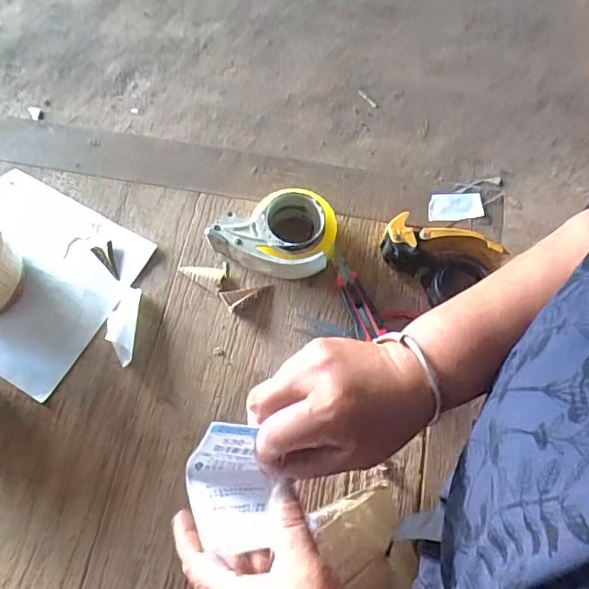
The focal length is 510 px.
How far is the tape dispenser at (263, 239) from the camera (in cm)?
70.6
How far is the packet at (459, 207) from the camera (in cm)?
77.8
